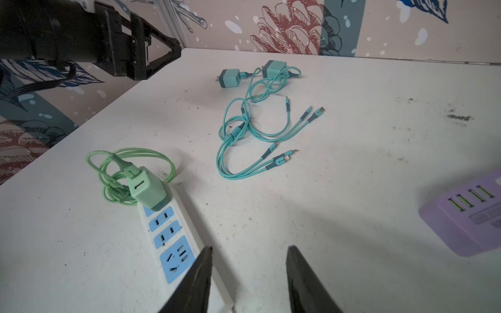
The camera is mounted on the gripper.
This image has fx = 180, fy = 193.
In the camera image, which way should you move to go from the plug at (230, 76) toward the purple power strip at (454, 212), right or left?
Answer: right
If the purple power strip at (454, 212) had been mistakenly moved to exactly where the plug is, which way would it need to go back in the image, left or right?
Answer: right
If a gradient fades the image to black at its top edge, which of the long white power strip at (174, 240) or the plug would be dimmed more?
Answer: the plug
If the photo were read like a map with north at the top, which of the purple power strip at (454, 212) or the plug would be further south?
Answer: the purple power strip
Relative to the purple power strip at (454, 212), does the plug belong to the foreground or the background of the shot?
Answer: the background
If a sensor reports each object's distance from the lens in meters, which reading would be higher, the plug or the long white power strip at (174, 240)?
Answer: the plug
